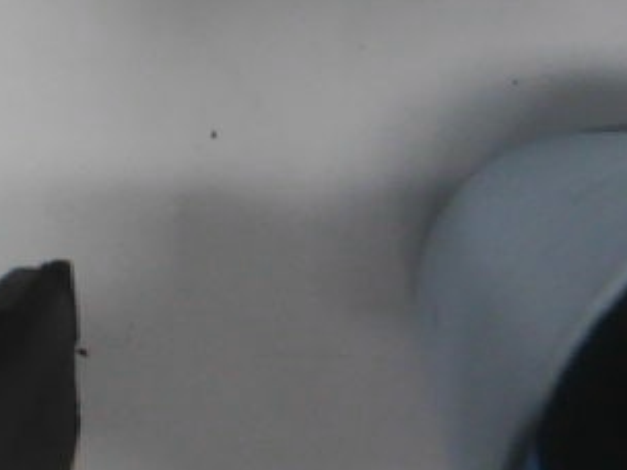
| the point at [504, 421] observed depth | 5.1 inches |
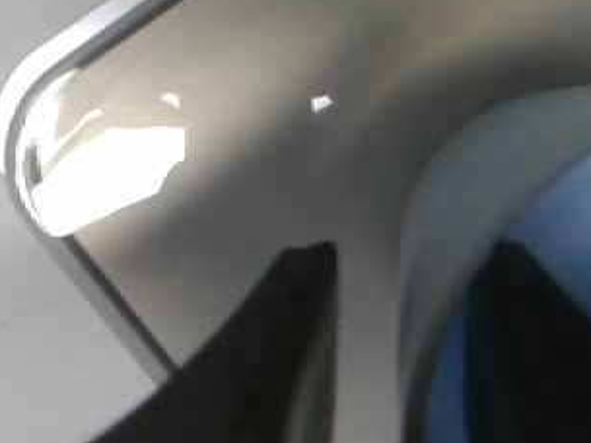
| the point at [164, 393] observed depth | 3.5 inches |
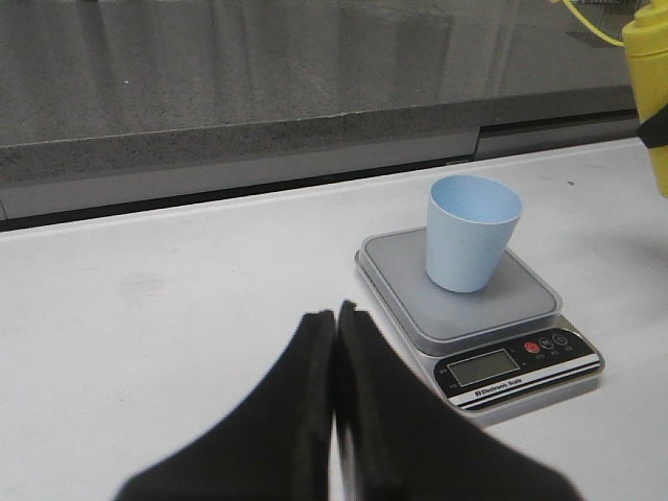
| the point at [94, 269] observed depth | 19.7 inches |
